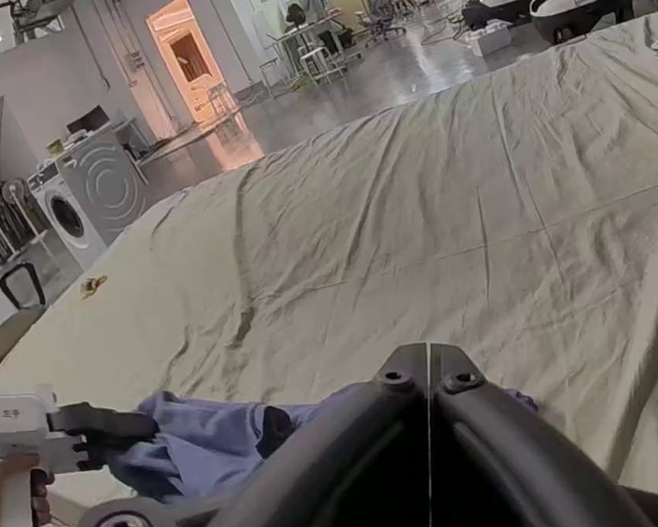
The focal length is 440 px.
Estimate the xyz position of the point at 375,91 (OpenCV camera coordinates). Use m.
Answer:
(0.401, -1.567, 3.827)

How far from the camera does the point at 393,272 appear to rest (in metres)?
0.575

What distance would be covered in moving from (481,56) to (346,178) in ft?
9.453

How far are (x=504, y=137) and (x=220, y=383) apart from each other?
1.985ft

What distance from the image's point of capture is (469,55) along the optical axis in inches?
131.62

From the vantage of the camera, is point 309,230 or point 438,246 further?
point 309,230

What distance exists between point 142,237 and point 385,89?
3.072 metres

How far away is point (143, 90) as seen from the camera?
7.397 m

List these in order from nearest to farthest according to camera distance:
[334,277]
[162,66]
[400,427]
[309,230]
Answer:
1. [400,427]
2. [334,277]
3. [309,230]
4. [162,66]

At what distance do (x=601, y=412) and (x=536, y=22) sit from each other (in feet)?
9.905

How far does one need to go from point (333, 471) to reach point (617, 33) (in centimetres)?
121.4

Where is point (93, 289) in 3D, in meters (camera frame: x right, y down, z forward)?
(-0.655, 0.100, 1.151)

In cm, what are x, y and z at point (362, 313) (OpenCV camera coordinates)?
(3.9, 6.1, 54.3)

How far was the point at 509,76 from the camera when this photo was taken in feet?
3.142

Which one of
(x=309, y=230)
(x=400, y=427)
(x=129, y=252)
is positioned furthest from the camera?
(x=129, y=252)

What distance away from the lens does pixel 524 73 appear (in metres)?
0.931

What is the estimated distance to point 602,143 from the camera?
540 mm

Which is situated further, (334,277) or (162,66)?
(162,66)

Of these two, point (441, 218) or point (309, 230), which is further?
point (309, 230)

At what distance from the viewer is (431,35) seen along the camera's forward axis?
489.0cm

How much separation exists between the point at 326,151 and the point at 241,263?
0.459 metres

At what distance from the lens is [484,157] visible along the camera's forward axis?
2.266 ft

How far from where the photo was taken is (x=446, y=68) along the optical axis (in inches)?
133.06
